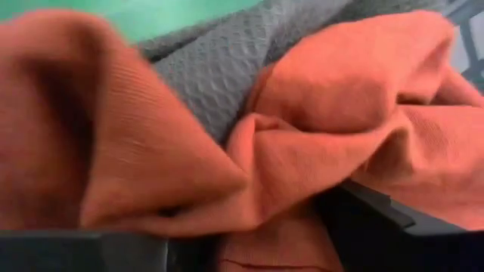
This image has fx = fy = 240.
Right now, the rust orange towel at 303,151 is 0.05 metres from the gripper tips.
